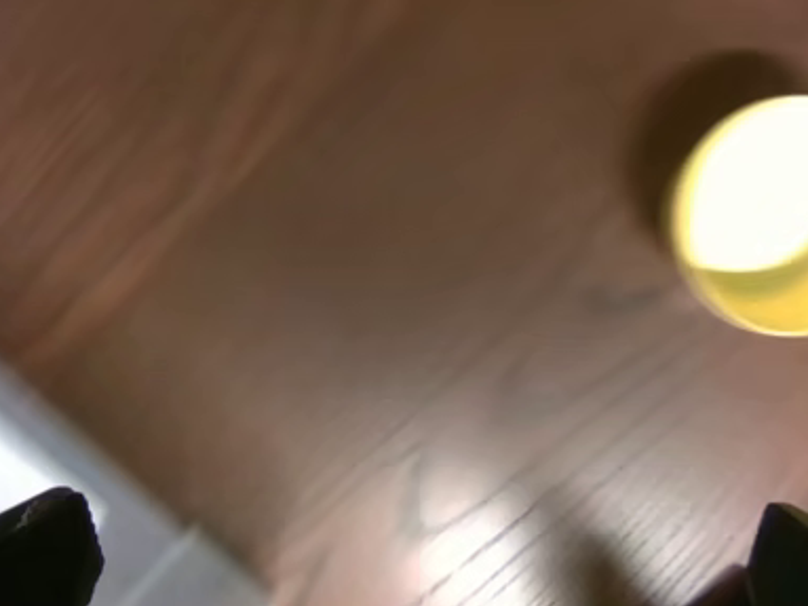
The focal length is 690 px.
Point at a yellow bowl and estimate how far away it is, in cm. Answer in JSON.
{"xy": [796, 212], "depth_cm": 38.1}
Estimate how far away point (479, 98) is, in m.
0.37
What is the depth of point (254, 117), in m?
0.37
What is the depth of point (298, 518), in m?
0.40
